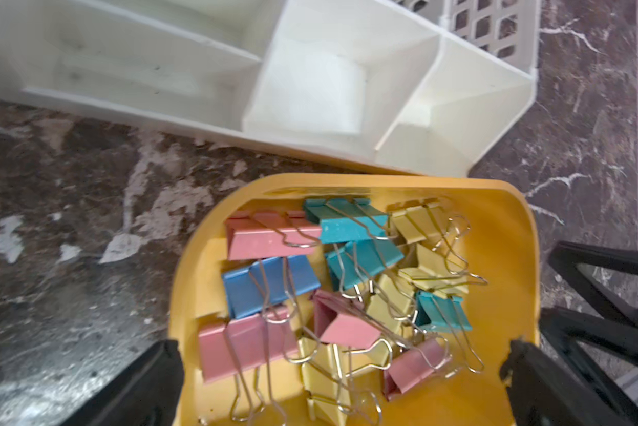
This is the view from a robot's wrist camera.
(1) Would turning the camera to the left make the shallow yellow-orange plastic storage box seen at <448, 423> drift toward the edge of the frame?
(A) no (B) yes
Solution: B
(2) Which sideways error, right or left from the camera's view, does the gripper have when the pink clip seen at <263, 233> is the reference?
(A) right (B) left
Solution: A
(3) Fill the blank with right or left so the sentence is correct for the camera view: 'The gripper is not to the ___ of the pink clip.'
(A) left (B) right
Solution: A
